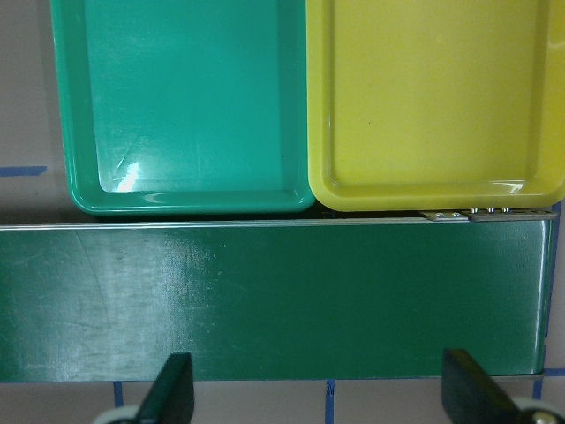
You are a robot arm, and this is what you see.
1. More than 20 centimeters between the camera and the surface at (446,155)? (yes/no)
yes
